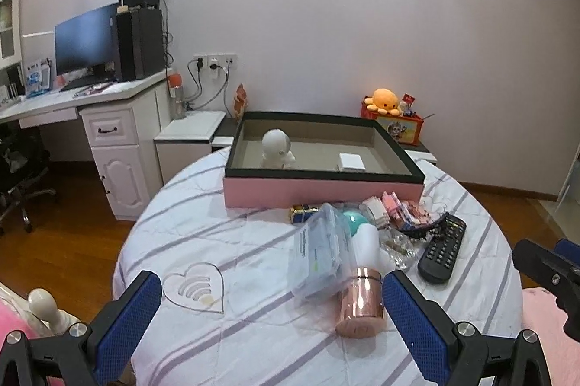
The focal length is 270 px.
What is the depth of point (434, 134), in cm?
151.7
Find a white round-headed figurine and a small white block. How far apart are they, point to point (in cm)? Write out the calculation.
White round-headed figurine: at (276, 156), depth ≈ 39.3 cm
Small white block: at (349, 162), depth ≈ 42.0 cm
Offset in the image plane ≈ 11.9 cm
Depth offset = 42.0 - 39.3 = 2.7 cm
Distance = sqrt(offset in the image plane^2 + depth offset^2) = sqrt(11.9^2 + 2.7^2) = 12.2 cm
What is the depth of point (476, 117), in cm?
139.6
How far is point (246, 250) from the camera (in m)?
0.295
